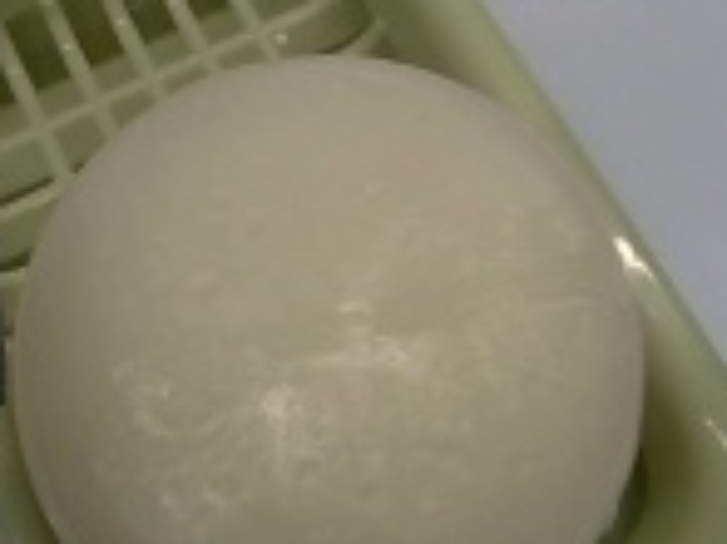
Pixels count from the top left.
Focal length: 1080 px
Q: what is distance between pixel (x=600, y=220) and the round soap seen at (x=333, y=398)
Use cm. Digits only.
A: 4.0
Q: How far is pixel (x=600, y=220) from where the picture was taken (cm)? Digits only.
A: 12.4
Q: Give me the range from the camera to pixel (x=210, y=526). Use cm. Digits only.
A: 10.1
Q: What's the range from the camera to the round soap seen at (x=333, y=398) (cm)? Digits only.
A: 10.4
